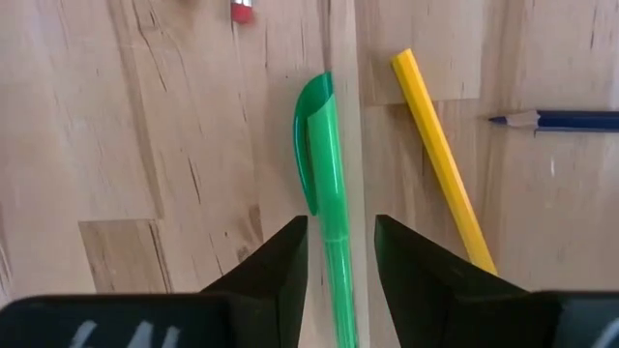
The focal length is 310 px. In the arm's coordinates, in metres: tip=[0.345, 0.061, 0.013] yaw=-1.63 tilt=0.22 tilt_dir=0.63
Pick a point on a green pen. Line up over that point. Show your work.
Green pen: at (329, 184)
Spot straight below the gripper: (347, 213)
Offset right in the picture ≈ -0.007 m
Offset up in the picture ≈ 0.013 m
Picture right, in the arm's axes = (cos(yaw), sin(yaw)) = (cos(-1.63), sin(-1.63)) = (-0.059, -0.998)
Picture up, in the arm's axes = (-sin(yaw), cos(yaw)) = (0.998, -0.059)
Move = offset right × picture right + offset up × picture up = -0.007 × (-0.059, -0.998) + 0.013 × (0.998, -0.059) = (0.013, 0.006) m
Target = tip + move = (0.345, 0.061) + (0.013, 0.006) = (0.358, 0.067) m
Length of the move = √(0.013² + 0.006²) = 0.014 m
Lined up before the move (within 0.02 m)? 0.014 < 0.02, so yes
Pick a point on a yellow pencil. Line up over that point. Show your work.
Yellow pencil: at (440, 159)
Spot straight below the gripper: (347, 213)
Offset right in the picture ≈ 0.035 m
Offset up in the picture ≈ 0.022 m
Picture right, in the arm's axes = (cos(yaw), sin(yaw)) = (cos(-1.63), sin(-1.63)) = (-0.059, -0.998)
Picture up, in the arm's axes = (-sin(yaw), cos(yaw)) = (0.998, -0.059)
Move = offset right × picture right + offset up × picture up = 0.035 × (-0.059, -0.998) + 0.022 × (0.998, -0.059) = (0.020, -0.036) m
Target = tip + move = (0.345, 0.061) + (0.020, -0.036) = (0.365, 0.025) m
Length of the move = √(0.020² + (-0.036)²) = 0.041 m
Lined up before the move (within 0.02 m)? 0.041 ≥ 0.02, so no
